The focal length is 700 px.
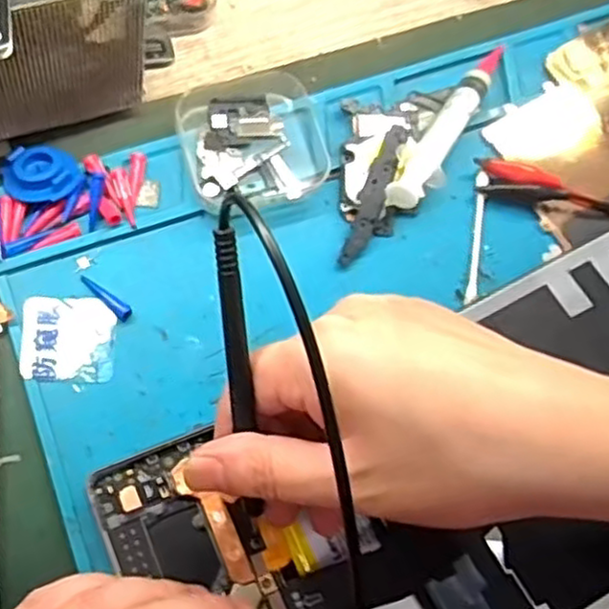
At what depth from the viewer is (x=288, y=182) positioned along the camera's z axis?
32.6 centimetres

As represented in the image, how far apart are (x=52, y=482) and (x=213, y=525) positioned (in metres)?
0.067

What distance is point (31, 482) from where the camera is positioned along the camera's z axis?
0.889ft

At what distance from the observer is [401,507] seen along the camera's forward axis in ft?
0.742

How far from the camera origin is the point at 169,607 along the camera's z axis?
233mm

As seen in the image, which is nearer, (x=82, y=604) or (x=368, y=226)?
(x=82, y=604)

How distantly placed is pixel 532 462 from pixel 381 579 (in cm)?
9.4

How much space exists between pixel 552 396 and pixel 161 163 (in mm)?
191

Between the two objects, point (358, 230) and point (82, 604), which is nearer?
point (82, 604)

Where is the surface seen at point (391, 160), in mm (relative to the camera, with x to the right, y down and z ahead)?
(36, -66, 335)

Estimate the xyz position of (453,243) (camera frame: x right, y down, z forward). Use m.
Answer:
(0.064, -0.028, 0.342)

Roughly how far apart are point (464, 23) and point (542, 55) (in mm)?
41

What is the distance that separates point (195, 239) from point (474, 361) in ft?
0.455

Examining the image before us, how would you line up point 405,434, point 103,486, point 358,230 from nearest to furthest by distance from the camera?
point 405,434, point 103,486, point 358,230

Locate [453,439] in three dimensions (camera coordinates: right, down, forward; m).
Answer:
(0.040, 0.038, 0.215)

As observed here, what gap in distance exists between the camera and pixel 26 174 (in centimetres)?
29.5

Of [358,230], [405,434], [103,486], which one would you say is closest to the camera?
[405,434]

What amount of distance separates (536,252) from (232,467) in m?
0.185

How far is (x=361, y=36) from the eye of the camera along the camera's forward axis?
0.370 meters

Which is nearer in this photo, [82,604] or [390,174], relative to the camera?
[82,604]

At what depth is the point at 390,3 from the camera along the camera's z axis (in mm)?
380

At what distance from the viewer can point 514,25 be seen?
1.286 ft

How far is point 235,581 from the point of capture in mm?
271
